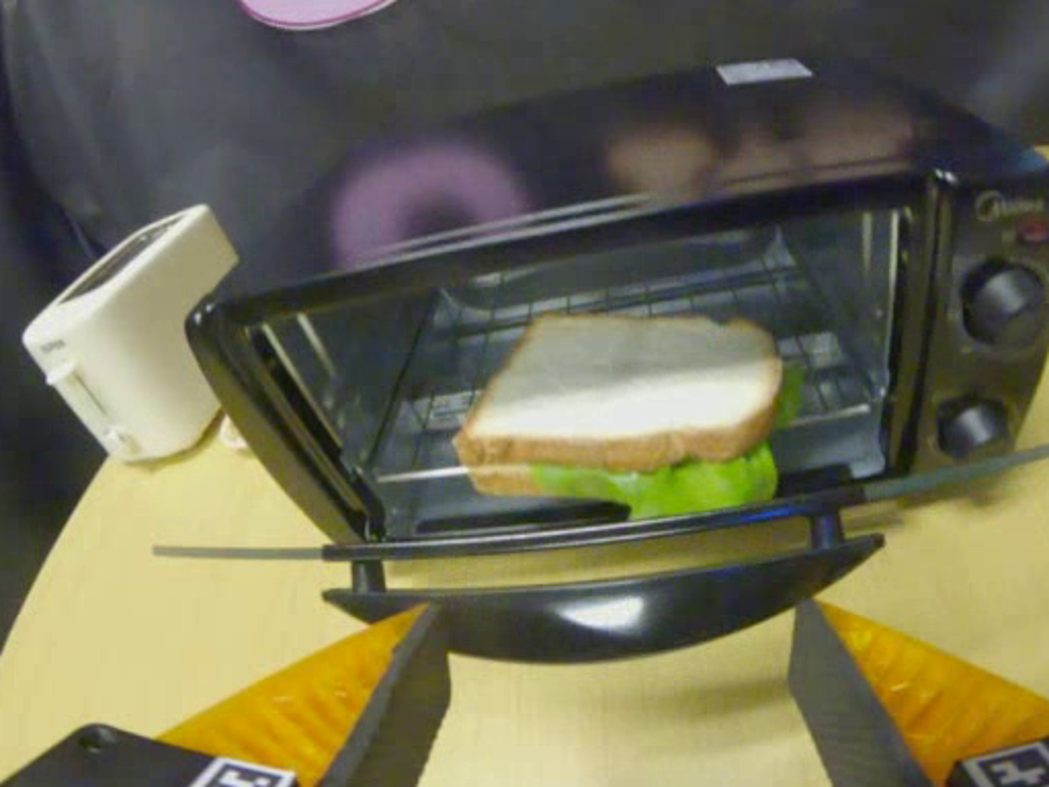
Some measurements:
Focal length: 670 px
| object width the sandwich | 5.0 inches |
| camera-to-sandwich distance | 10.3 inches |
